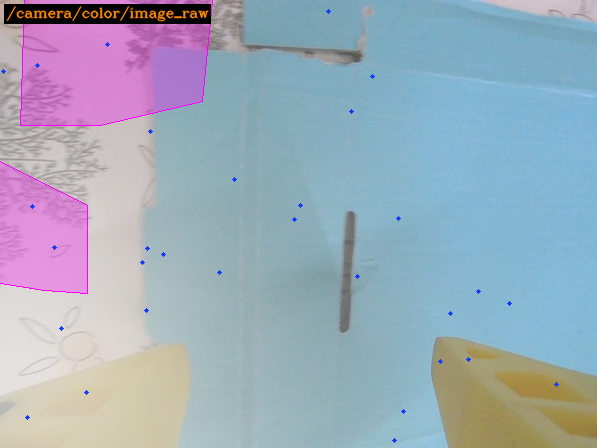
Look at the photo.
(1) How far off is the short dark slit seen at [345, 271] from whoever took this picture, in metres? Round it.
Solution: 0.12 metres
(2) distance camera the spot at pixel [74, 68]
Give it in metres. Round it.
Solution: 0.10 metres
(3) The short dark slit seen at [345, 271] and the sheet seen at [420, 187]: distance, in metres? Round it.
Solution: 0.04 metres
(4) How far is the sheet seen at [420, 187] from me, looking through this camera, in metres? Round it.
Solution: 0.13 metres
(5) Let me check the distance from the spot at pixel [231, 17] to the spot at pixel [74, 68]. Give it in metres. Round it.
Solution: 0.04 metres
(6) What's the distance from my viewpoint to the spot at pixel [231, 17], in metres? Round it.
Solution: 0.10 metres
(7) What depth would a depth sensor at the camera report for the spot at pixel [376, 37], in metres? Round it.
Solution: 0.12 metres
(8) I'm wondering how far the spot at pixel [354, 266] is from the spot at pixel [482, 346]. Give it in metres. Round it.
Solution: 0.05 metres
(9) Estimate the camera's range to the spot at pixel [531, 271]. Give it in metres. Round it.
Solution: 0.15 metres
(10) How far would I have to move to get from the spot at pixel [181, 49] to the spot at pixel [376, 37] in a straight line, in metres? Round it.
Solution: 0.06 metres
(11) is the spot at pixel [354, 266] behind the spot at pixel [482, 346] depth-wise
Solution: yes
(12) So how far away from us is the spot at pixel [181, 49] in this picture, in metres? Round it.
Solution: 0.10 metres
